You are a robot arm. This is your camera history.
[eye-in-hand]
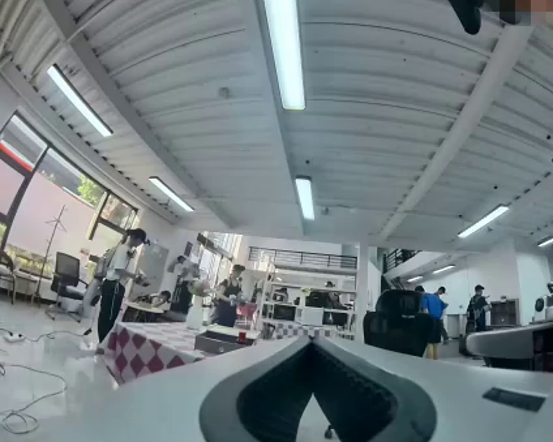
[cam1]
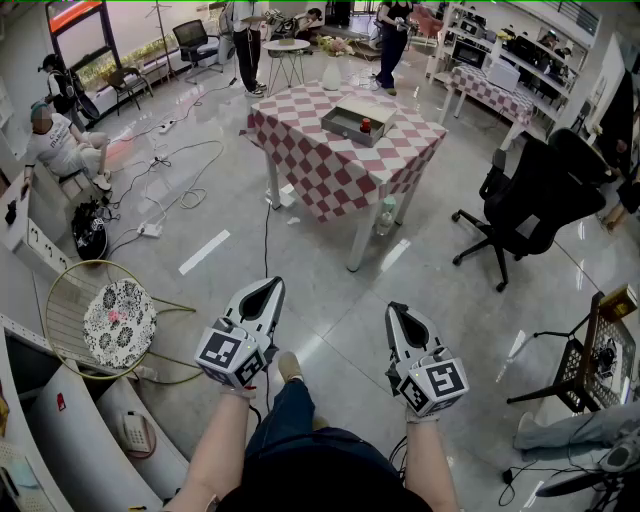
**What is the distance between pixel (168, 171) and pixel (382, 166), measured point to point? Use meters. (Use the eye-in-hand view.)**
roughly 3.38 m

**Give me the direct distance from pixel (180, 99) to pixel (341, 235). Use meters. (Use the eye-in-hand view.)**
roughly 3.84 m

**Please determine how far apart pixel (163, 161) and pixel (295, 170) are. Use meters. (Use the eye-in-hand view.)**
roughly 2.10 m

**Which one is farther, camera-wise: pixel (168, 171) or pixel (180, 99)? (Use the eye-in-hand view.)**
pixel (168, 171)

